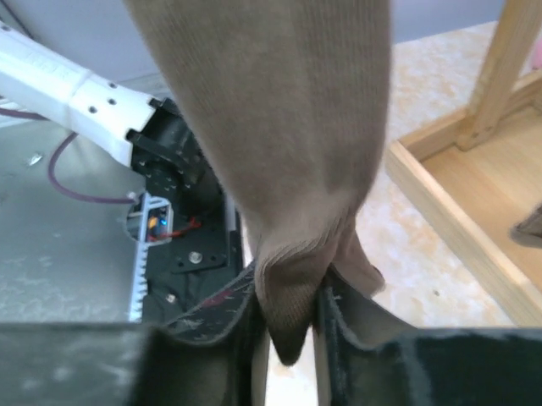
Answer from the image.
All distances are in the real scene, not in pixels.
The spot at pixel column 283, row 251 and the spot at pixel column 141, row 225 sit about 440 mm from each other.
The vector from the spot at pixel column 189, row 232 to the spot at pixel column 55, row 296 has a length of 178 mm.
The spot at pixel column 189, row 232 is at a depth of 471 mm.
The straight-line distance between the spot at pixel column 428, row 68 and the spot at pixel column 297, row 147 is 554 mm.
The spot at pixel column 428, row 68 has a depth from the camera of 551 mm.
The photo places the spot at pixel column 4, row 118 at a depth of 709 mm.
